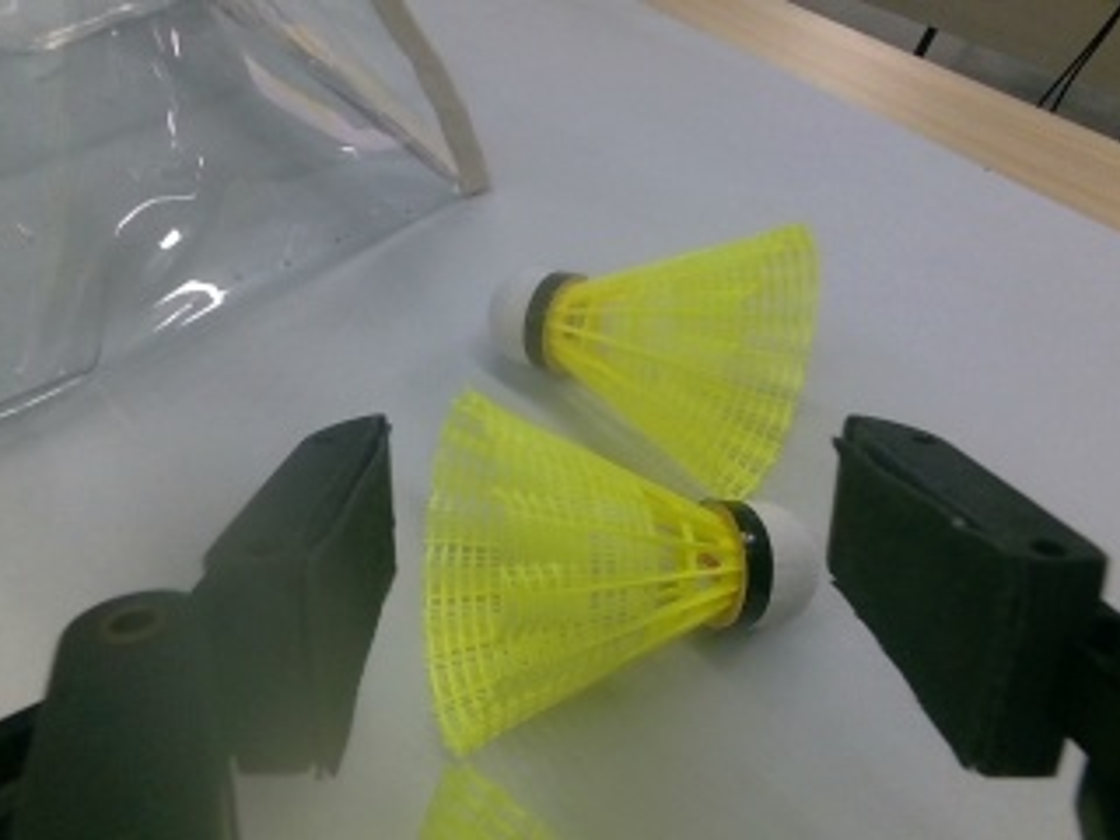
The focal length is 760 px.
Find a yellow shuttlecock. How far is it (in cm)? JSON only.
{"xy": [684, 334], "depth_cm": 17.5}
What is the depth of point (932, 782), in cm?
14.8
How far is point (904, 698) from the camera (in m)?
0.158
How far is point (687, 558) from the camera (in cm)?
14.5
